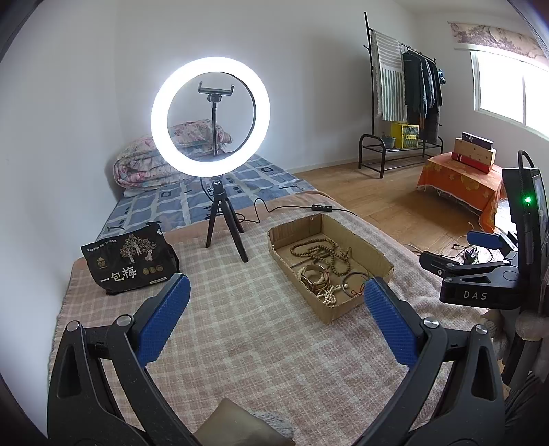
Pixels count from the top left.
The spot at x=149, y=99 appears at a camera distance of 1.21 m.
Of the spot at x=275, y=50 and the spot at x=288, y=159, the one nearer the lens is the spot at x=275, y=50.
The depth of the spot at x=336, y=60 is 1.64 m.
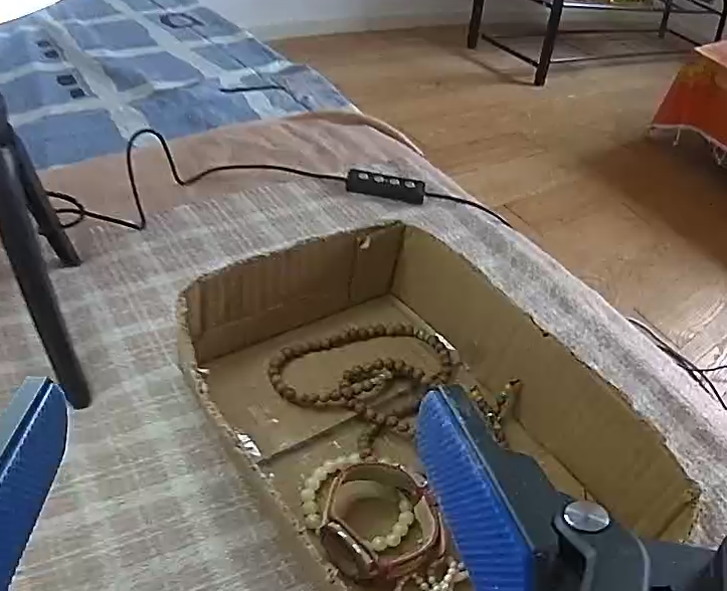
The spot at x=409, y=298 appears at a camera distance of 0.42 m.
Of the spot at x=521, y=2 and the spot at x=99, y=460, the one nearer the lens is the spot at x=99, y=460.
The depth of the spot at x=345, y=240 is 0.38 m.
